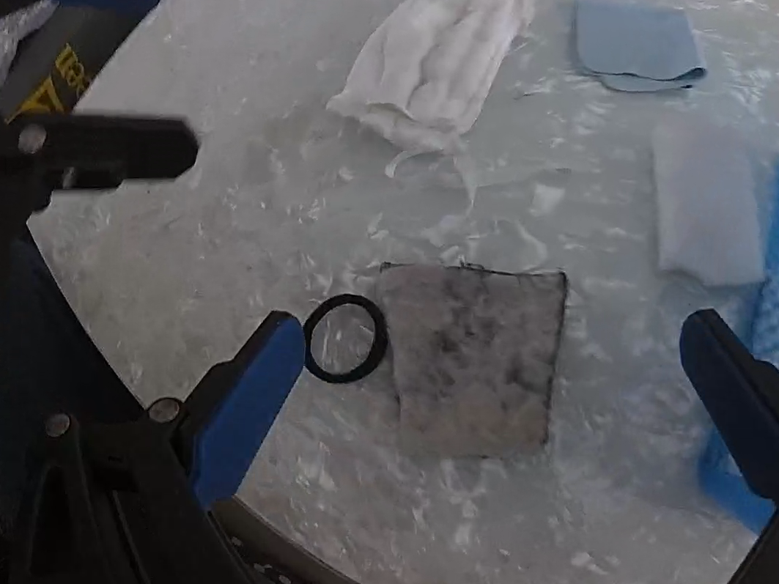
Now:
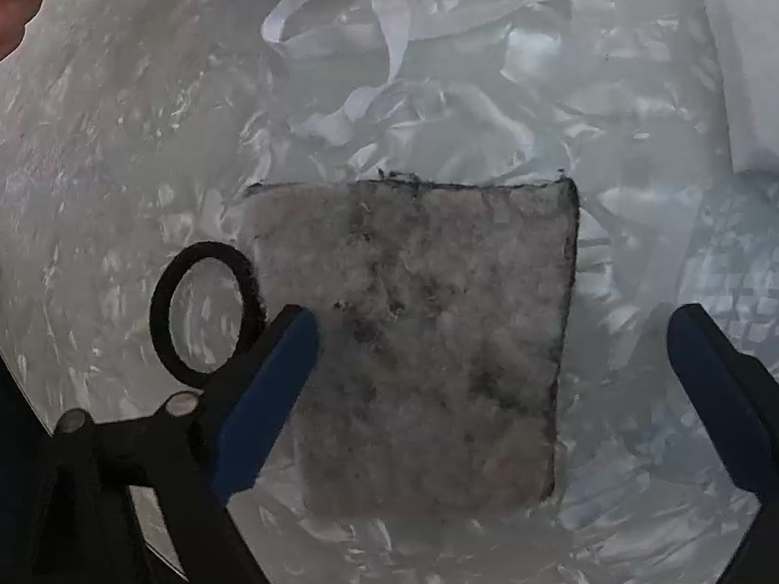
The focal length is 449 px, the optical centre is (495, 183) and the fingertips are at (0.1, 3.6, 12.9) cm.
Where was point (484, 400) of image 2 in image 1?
[514, 385]
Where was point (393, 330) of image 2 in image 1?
[466, 346]
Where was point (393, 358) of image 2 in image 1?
[465, 361]
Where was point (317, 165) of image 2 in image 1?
[420, 255]
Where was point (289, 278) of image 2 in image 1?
[406, 316]
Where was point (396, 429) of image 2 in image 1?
[463, 399]
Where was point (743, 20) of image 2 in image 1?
[672, 180]
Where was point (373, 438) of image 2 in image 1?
[449, 405]
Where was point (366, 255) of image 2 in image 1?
[453, 306]
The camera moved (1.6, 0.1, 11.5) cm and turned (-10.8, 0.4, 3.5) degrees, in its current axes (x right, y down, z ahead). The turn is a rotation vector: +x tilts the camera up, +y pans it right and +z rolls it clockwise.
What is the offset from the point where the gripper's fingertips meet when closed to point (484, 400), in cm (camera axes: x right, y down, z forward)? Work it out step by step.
Same point in image 1: (514, 385)
Lens distortion: large, but it has little effect on this depth
With the camera's turn undone = (514, 385) rotated by (10.8, -0.4, -3.5) degrees = (519, 289)
Shift in y = 289 − 400 = -111 px
Pixels from centre = 289 − 183 = 106 px
Depth = (focal length × move down − pixels from centre × move ahead) ÷ shift = (449 × 0.1 − 106 × 11.5) ÷ (-111) = (44.9 − 1219) ÷ (-111) = -1174.1 ÷ (-111) = 10.6 cm
Right of the camera ≈ -0.3 cm
Down from the camera ≈ 5.6 cm
From the fingertips = (right, down, depth) − fingertips = (-0.3, 5.6, 10.6) − (0.1, 3.6, 12.9) = (-0.4, 2.0, -2.3) cm
Is that point where the fingertips would close? maybe
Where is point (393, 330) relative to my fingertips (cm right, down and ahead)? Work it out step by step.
Same point in image 1: (466, 346)
Lens distortion: small
With the camera's turn undone = (466, 346) rotated by (10.8, -0.4, -3.5) degrees = (471, 257)
Shift in x = 471 − 393 = 78 px
Pixels from centre = 471 − 495 = -24 px
Depth = (focal length × move right − pixels from centre × move ahead) ÷ shift = (449 × 1.6 − (-24) × 11.5) ÷ 78 = (718.4 − (-276)) ÷ 78 = 994.4 ÷ 78 = 12.7 cm
Right of the camera ≈ -3.1 cm
Down from the camera ≈ 4.4 cm
From the fingertips = (right, down, depth) − fingertips = (-3.1, 4.4, 12.7) − (0.1, 3.6, 12.9) = (-3.2, 0.8, -0.2) cm
Is that point where the fingertips would close? maybe
